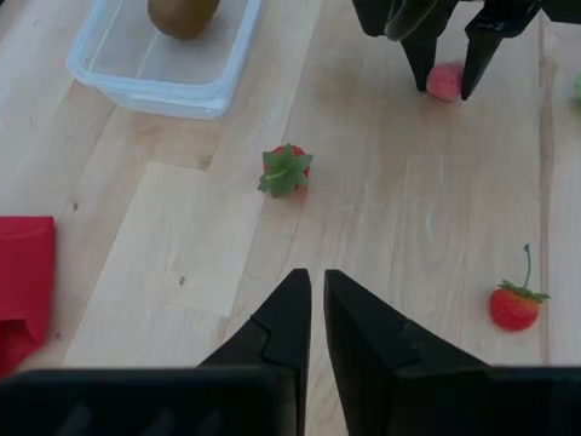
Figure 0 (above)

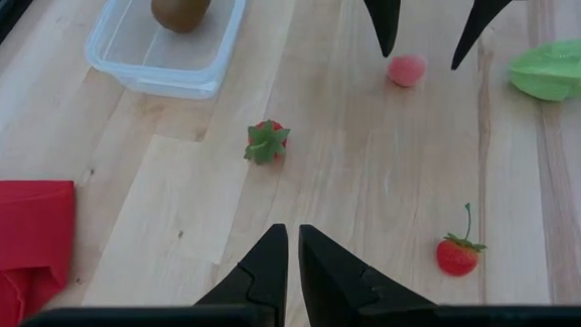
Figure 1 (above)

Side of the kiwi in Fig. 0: left.
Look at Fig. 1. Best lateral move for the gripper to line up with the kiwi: left.
